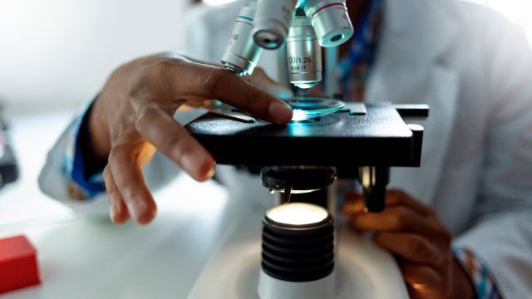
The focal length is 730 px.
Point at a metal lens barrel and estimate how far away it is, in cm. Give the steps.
Location: (303, 54)
Opposite edges: (299, 17), (306, 88)
Size in pixels = sqrt((306 - 299)^2 + (88 - 17)^2) = 71 px
Real size: about 4.2 cm
Depth = focal length * real size / size in pixels = 730 * 4.2 / 71 = 43.2 cm
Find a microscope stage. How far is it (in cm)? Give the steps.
Location: (311, 139)
Opposite edges: (198, 139), (419, 144)
Size in pixels = sqrt((419 - 198)^2 + (144 - 139)^2) = 221 px
Real size: about 12.6 cm
Depth = focal length * real size / size in pixels = 730 * 12.6 / 221 = 41.6 cm
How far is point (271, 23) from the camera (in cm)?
38.3
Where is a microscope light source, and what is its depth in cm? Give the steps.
Location: (298, 214)
Opposite edges: (266, 214), (327, 214)
Size in pixels = 327 - 266 = 61 px
Real size: about 4.1 cm
Depth = focal length * real size / size in pixels = 730 * 4.1 / 61 = 49.1 cm
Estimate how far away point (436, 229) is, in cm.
56.3
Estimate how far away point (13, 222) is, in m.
0.647
